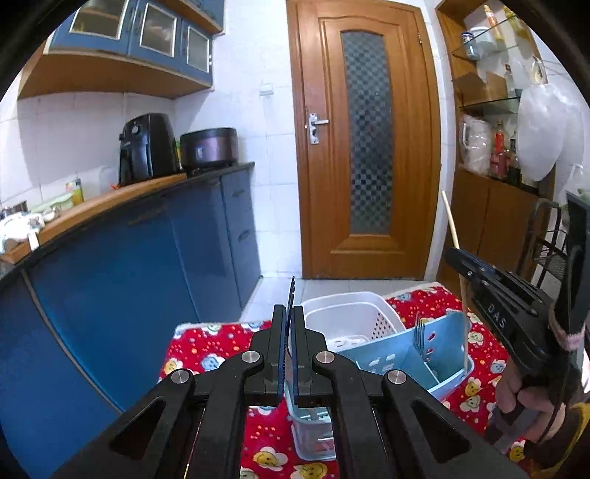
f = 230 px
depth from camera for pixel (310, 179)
1.247 meters
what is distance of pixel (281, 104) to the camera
1.093 meters
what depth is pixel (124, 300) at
0.433 meters
